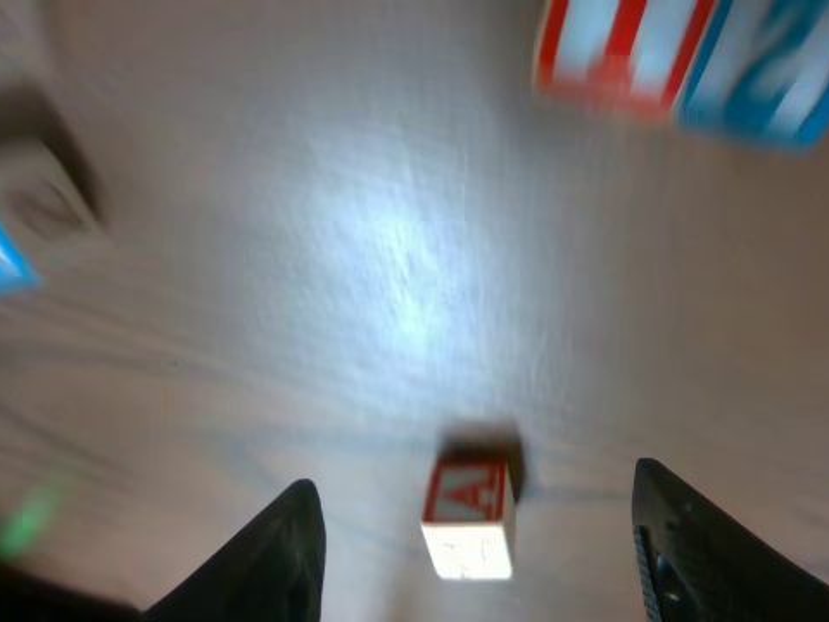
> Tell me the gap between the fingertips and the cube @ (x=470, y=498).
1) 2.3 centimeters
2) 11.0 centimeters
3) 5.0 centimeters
2)
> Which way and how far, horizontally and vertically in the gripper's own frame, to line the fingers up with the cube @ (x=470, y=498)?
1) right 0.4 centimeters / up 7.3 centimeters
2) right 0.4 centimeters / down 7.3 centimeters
2)
